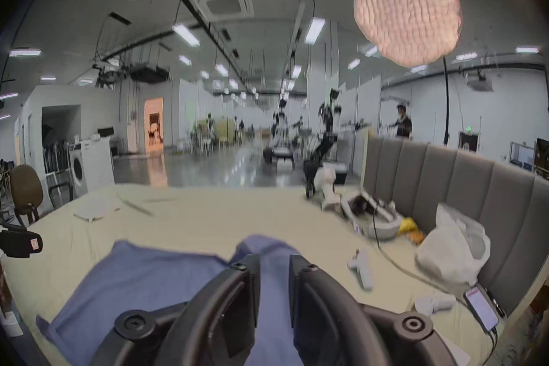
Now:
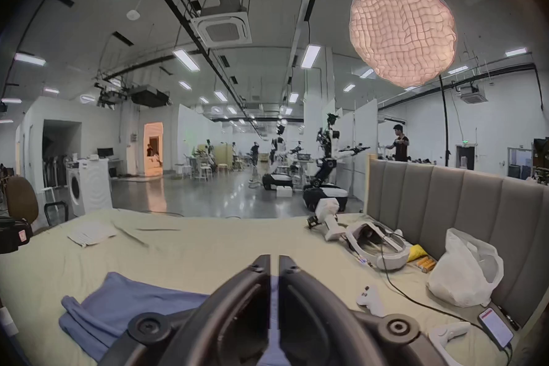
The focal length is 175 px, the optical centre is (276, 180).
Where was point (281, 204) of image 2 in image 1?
[281, 178]
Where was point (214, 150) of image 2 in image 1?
[215, 125]
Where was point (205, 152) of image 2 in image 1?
[206, 126]
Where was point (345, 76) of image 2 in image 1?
[349, 51]
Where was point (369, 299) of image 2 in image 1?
[359, 263]
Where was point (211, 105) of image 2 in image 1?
[212, 80]
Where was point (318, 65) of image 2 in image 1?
[322, 40]
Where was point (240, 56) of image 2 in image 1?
[242, 30]
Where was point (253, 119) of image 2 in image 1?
[255, 93]
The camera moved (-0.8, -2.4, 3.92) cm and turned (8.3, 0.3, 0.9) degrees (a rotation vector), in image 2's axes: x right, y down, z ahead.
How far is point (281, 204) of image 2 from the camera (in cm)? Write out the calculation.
In image 1: (281, 178)
Lens distortion: small
Corrected for the turn = (281, 178) rotated by (-8.3, -0.3, -0.9) degrees = (280, 203)
Shift in x = 280 - 281 = -1 px, too small to triangulate
Depth by eye: about 303.3 cm
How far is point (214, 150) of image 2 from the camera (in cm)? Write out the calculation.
In image 1: (215, 125)
Lens distortion: small
Corrected for the turn = (215, 125) rotated by (-8.3, -0.3, -0.9) degrees = (215, 153)
Shift in y = 153 - 150 = 3 px, too small to triangulate
Depth by eye: about 667.3 cm
